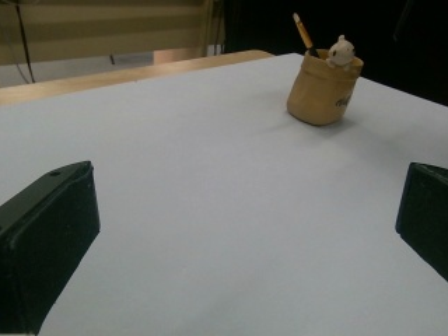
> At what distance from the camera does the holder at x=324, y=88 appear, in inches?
14.3in.
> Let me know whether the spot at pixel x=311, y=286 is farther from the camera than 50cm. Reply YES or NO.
NO.
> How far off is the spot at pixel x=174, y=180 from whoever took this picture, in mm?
265mm.
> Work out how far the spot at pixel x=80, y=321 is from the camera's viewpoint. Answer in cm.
15.8cm.
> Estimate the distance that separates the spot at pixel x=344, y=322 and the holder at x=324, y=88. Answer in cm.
26.6cm.
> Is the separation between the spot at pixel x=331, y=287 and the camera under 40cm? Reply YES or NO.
YES.
